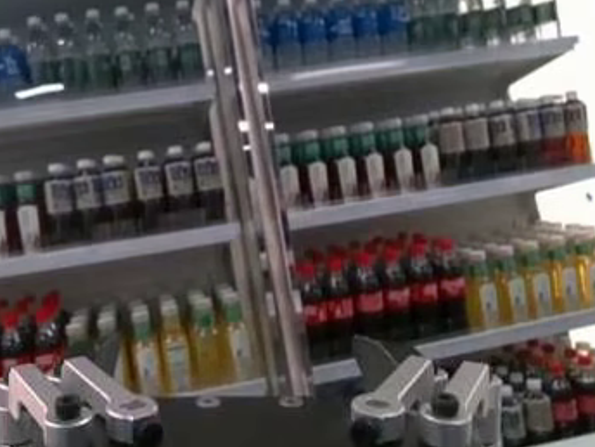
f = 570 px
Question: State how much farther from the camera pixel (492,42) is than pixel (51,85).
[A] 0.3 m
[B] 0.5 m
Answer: A

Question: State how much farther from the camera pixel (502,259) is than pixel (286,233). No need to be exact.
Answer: 0.3 m

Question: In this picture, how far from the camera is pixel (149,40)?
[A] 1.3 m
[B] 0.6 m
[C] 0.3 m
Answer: A

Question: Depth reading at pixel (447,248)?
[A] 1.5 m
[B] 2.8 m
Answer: A

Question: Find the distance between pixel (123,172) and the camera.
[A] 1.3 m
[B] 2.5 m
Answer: A

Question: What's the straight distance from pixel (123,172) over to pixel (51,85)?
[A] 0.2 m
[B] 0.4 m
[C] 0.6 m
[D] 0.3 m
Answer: D

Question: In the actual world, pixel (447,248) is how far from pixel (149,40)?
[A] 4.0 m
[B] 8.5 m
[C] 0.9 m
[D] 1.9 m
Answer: C

